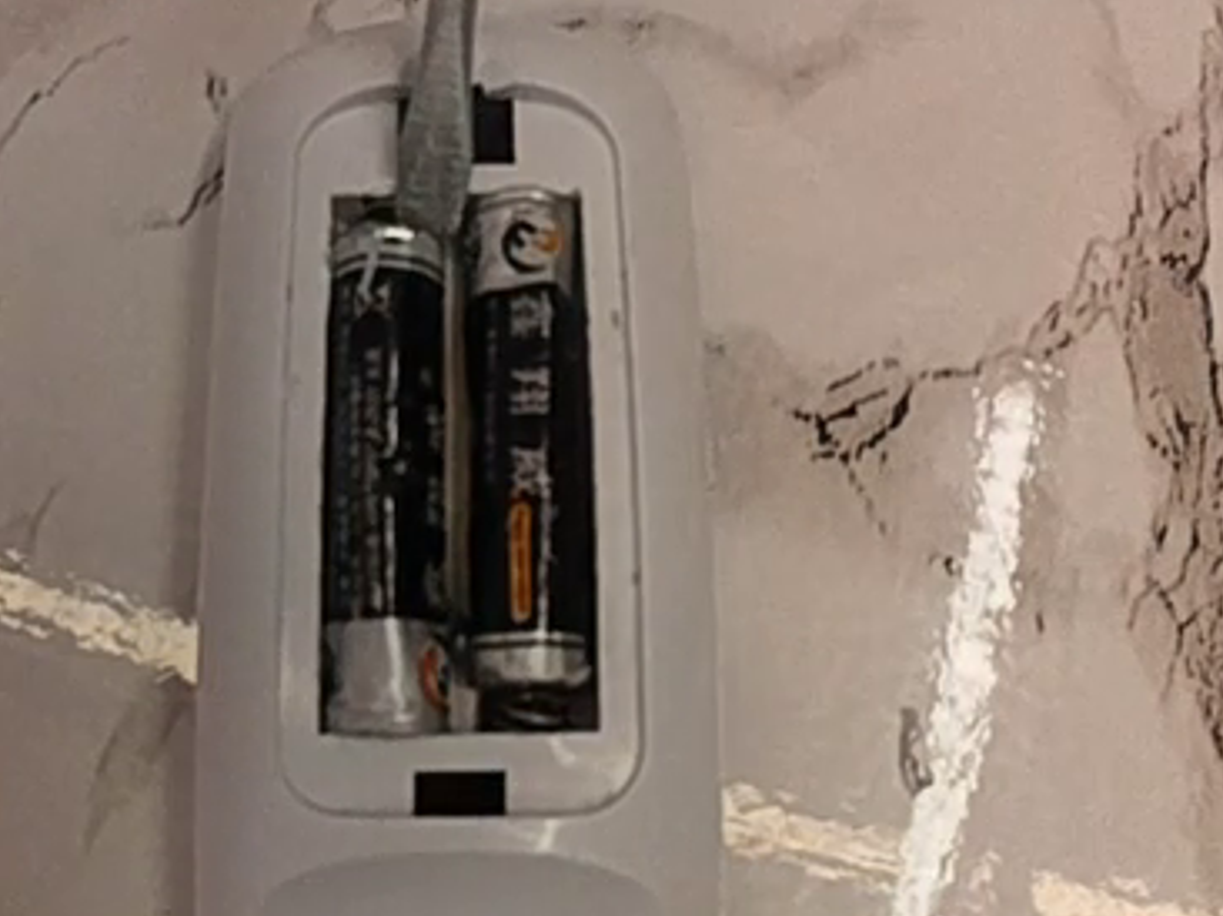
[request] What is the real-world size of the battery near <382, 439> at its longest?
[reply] Around 4.3 centimeters long.
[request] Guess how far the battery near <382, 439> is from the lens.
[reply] Approximately 9.0 centimeters.
